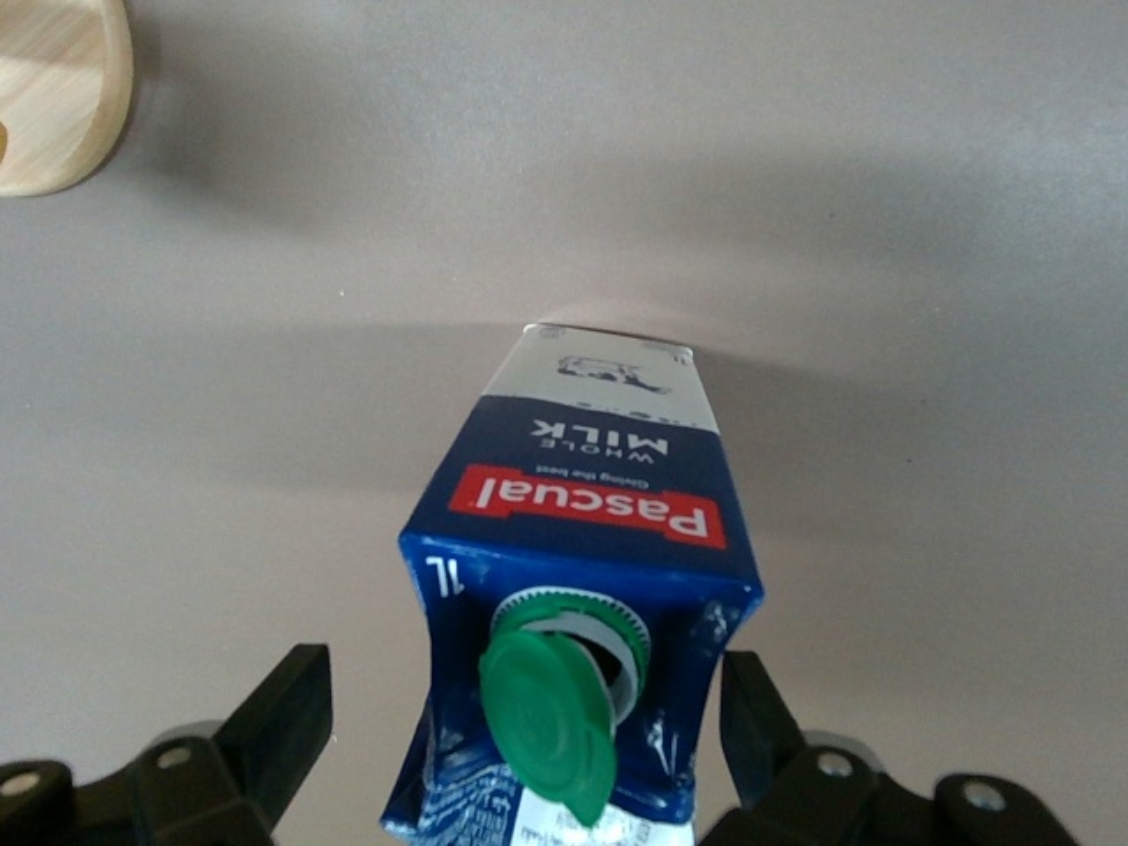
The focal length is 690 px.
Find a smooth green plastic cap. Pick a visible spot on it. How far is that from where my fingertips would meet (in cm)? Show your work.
Where the fingertips would meet: pixel (526, 688), depth ~ 16.4 cm
Smooth green plastic cap: pixel (547, 704), depth ~ 11.8 cm
Ahead = object depth - fingertip depth = 11.8 - 16.4 = -4.6 cm
Right of the fingertips ~ 0.6 cm
Down from the fingertips ~ -1.5 cm
Straight-line distance = sqrt(ahead**2 + right**2 + down**2) = sqrt((-4.6)**2 + 0.6**2 + (-1.5)**2) = 4.9 cm
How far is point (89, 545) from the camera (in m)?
0.37
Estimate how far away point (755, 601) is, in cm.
13.0
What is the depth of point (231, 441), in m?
0.34
